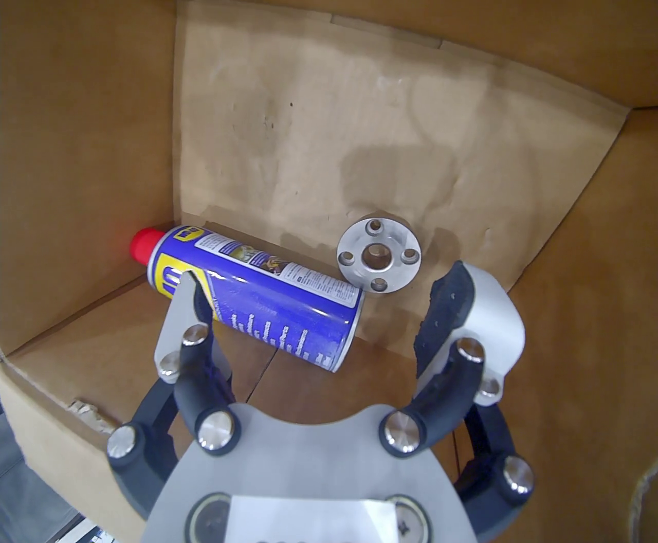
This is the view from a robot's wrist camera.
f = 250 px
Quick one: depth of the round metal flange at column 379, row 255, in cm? Close to 18.6 centimetres.
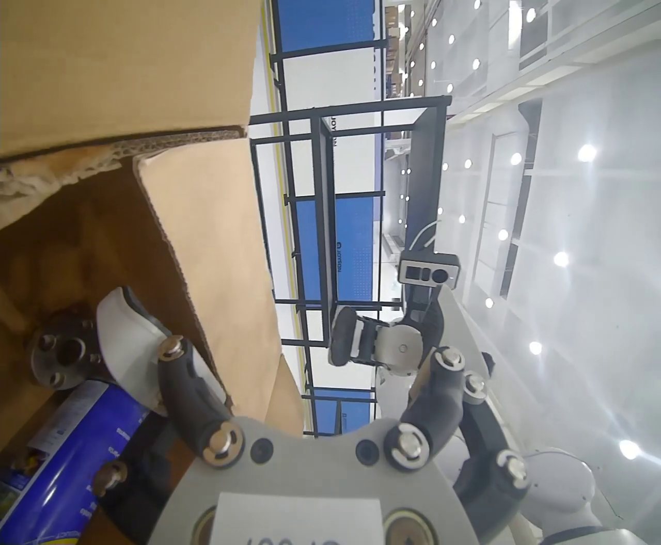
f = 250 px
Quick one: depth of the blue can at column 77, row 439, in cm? Close to 14.8 centimetres.
